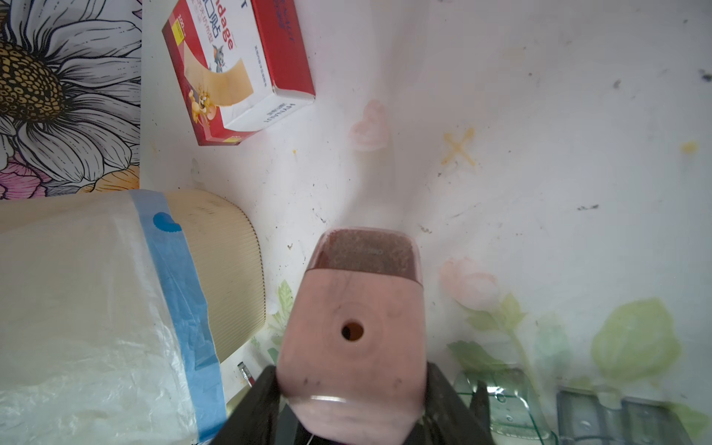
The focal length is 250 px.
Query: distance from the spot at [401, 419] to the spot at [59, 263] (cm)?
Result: 23.6 cm
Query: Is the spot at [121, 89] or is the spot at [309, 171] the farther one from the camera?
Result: the spot at [121, 89]
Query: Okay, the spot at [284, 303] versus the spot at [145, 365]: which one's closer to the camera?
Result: the spot at [145, 365]
